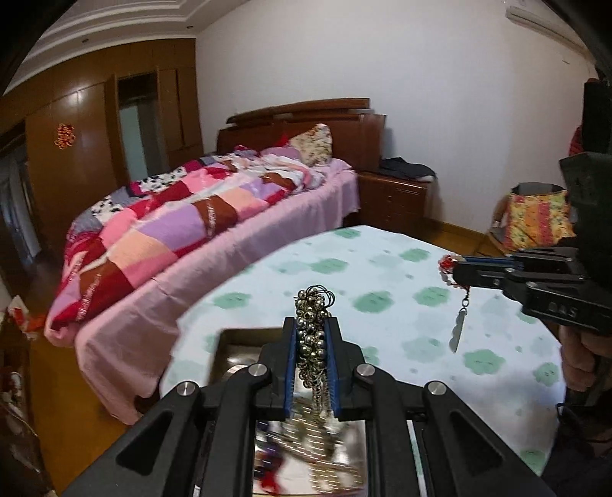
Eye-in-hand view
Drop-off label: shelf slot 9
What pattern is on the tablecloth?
Green blotches on a pale background

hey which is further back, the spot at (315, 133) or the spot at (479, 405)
The spot at (315, 133).

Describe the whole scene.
In a bedroom, a black gripper holds a bunch of beaded jewelry above an open metal container on a covered table. Another gripper on the right holds a small dangling item with red on it. Behind them are a bed with a colorful patchwork cover, a wooden nightstand and brown wooden panels along the wall.

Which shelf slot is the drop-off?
The drop-off is shelf slot 9.

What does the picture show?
A gripper holds beaded jewelry over an open container on a table in a bedroom, while a second gripper holds a small dangling item.

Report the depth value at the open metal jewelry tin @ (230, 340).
Roughly 29 cm.

